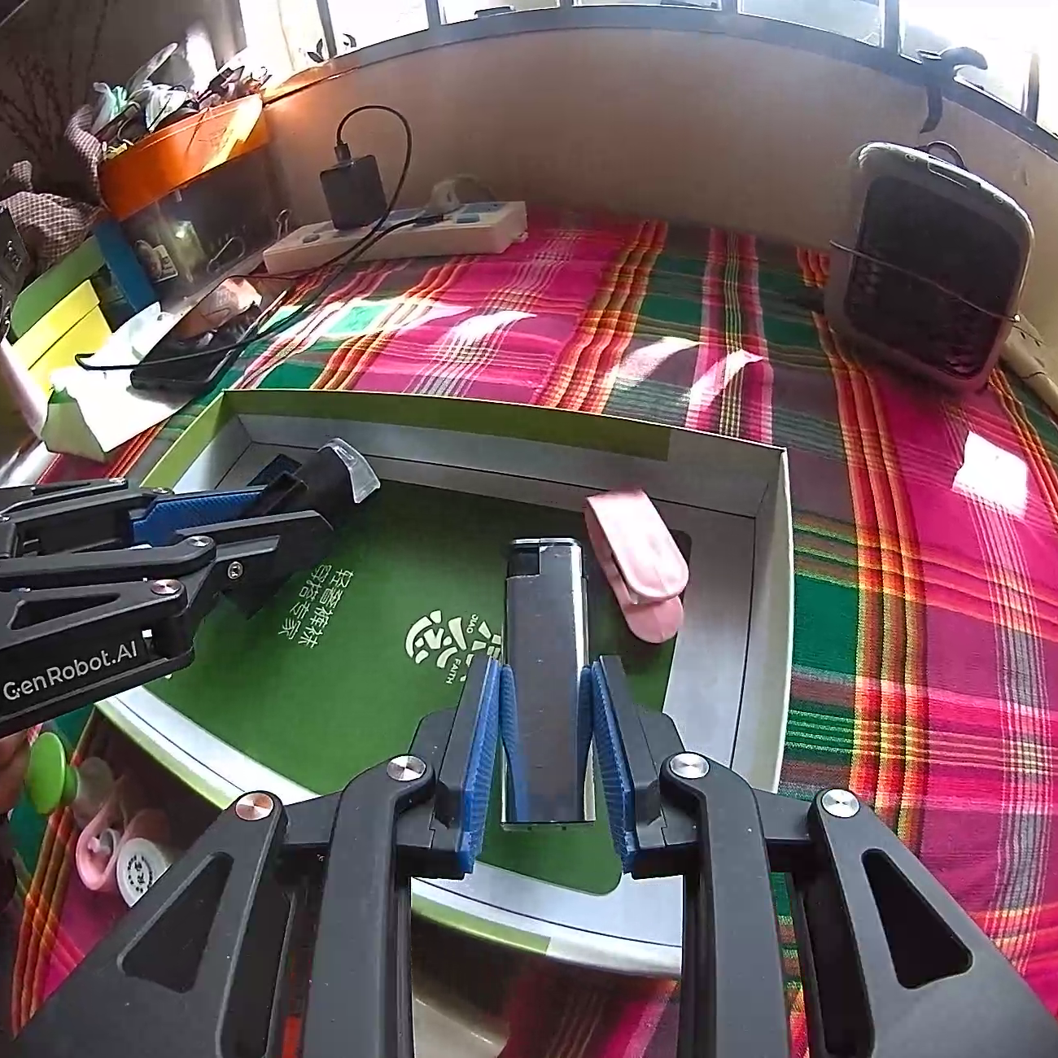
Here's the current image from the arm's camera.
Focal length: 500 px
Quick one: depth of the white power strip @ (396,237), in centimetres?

34.7 centimetres.

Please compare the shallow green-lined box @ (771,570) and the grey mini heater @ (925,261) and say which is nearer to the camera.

The shallow green-lined box.

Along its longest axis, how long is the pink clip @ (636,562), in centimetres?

4.7 centimetres.

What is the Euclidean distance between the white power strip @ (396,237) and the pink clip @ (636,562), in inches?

14.4 inches.

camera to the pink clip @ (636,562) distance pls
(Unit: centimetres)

13.6 centimetres.

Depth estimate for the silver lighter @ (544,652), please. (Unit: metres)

0.123 metres.

